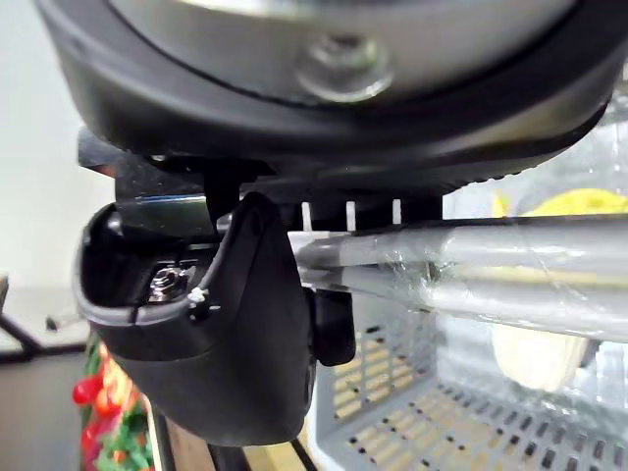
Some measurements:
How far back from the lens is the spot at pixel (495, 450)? 0.238 metres
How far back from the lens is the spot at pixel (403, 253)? 0.073 metres
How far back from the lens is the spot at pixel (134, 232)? 0.064 metres
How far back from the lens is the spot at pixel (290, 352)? 0.074 metres
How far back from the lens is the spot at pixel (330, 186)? 0.074 metres
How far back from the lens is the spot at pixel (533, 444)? 0.238 metres
